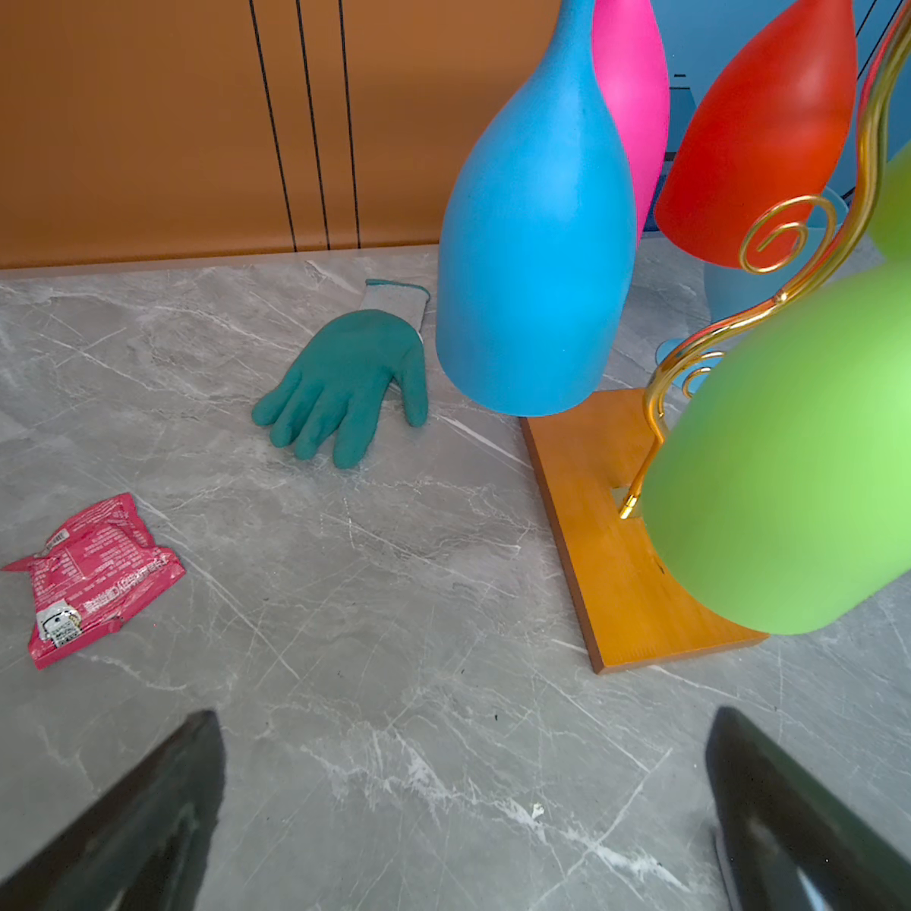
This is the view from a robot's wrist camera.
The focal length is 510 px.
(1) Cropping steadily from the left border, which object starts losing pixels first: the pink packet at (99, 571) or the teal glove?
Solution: the pink packet
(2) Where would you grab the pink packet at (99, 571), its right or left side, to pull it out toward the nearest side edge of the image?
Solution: left
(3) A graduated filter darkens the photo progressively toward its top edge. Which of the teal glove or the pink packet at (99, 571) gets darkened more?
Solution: the teal glove
